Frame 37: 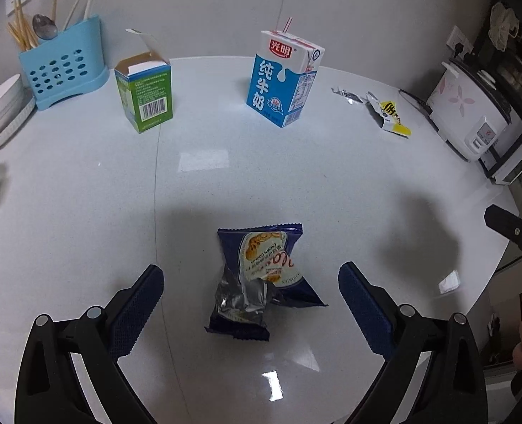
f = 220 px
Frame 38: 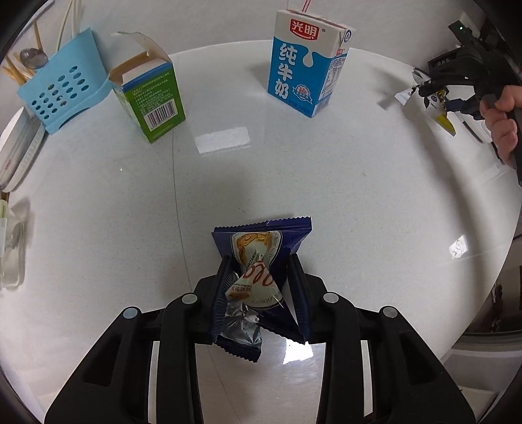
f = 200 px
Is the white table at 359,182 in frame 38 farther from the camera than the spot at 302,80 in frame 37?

no

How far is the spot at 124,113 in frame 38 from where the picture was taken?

0.196 m

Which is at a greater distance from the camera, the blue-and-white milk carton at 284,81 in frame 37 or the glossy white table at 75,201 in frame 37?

the blue-and-white milk carton

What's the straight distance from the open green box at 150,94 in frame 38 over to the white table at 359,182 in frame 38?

0.206 m

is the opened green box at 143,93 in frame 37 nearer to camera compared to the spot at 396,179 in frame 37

yes

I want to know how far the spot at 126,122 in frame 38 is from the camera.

0.190 m

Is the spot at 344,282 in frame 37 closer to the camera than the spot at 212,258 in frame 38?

yes

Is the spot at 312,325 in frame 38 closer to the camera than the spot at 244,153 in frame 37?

yes

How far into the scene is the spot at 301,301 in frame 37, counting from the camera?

0.129 m

